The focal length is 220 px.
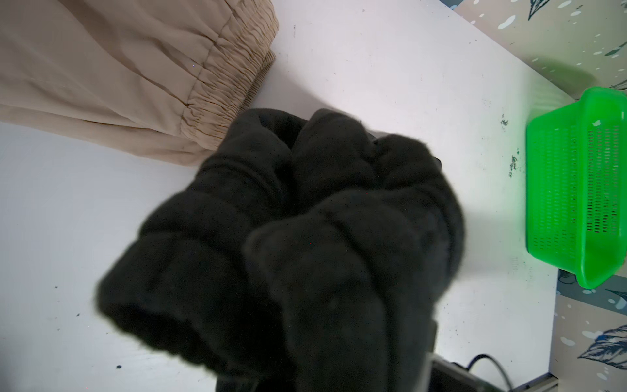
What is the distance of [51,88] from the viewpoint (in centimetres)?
15.8

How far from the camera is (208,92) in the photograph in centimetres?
19.9

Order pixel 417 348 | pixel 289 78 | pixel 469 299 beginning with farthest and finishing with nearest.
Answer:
1. pixel 469 299
2. pixel 289 78
3. pixel 417 348

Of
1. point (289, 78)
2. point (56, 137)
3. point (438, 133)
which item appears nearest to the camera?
point (56, 137)

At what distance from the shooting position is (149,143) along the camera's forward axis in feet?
0.670

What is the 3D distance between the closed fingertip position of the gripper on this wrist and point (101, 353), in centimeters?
24.1

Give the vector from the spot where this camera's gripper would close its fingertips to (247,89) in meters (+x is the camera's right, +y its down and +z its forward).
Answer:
(-0.062, -0.144, 0.122)

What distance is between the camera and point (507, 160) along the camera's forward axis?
1.570ft

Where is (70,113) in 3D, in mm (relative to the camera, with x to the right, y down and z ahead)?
(-187, -56, 170)

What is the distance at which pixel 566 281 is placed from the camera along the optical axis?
624 mm

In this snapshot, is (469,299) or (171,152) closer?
(171,152)

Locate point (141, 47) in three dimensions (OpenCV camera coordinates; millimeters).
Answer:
(-135, -106, 174)

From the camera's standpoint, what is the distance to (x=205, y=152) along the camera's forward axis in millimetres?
223

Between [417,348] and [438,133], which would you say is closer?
[417,348]

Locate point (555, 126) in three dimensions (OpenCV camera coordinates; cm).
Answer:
(49.6, -12.1, 44.7)

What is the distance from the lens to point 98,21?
164 millimetres

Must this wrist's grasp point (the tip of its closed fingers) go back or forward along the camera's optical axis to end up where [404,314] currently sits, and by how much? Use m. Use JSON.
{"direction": "back", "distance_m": 0.027}

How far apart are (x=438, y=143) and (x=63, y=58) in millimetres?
456

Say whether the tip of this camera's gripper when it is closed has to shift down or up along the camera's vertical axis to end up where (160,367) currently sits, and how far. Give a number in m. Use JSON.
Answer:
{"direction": "down", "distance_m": 0.116}

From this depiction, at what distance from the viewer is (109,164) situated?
0.203 m

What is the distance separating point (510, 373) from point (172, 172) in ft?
2.587

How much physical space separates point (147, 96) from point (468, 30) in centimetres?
52.5

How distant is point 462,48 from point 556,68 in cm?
33.2

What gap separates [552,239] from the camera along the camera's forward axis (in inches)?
18.28

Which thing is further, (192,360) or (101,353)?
(101,353)

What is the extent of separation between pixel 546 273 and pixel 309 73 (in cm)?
75.5

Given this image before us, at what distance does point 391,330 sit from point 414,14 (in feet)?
1.438
